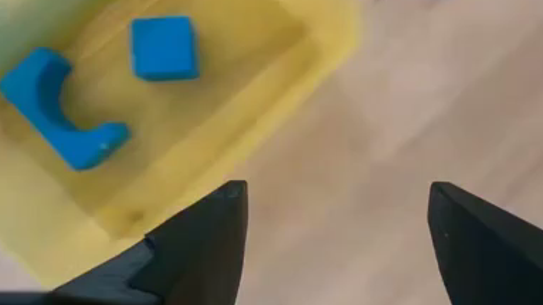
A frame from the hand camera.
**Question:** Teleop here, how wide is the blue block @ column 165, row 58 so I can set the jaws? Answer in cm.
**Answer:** 3.2 centimeters

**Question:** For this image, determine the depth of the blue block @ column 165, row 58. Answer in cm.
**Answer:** 23.4 centimeters

